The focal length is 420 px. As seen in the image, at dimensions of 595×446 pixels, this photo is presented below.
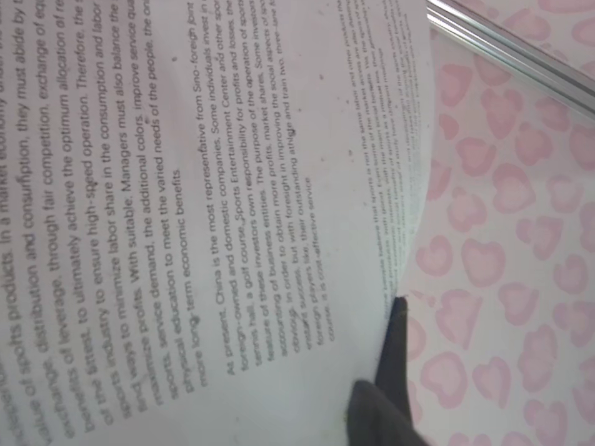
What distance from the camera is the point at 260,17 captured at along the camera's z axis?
0.405 feet

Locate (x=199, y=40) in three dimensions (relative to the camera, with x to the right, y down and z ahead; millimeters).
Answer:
(-28, -48, 111)

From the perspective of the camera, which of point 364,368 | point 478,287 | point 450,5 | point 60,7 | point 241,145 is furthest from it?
point 478,287

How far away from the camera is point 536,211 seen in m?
0.76

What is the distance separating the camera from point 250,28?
0.398 ft

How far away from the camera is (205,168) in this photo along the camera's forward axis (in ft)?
0.37

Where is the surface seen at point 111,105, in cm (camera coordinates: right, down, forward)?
(-4.7, -2.7, 9.6)

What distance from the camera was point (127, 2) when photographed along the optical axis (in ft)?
0.32

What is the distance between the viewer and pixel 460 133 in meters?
0.71

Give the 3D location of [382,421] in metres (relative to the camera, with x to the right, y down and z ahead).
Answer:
(0.015, 0.034, 0.091)

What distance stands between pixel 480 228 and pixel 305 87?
0.65 meters

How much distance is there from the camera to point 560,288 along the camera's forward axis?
2.530 ft

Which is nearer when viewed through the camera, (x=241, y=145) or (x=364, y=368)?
(x=241, y=145)

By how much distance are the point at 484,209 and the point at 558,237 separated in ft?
0.42

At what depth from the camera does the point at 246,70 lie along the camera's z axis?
12.1 centimetres

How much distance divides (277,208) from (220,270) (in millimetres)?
25

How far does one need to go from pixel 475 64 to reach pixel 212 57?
70.0 cm

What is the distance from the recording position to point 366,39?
14.8 centimetres

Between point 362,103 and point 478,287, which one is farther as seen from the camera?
point 478,287

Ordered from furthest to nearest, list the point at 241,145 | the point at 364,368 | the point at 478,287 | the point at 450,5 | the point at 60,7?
the point at 478,287
the point at 450,5
the point at 364,368
the point at 241,145
the point at 60,7

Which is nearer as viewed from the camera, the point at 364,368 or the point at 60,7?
the point at 60,7

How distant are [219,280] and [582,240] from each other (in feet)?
2.64
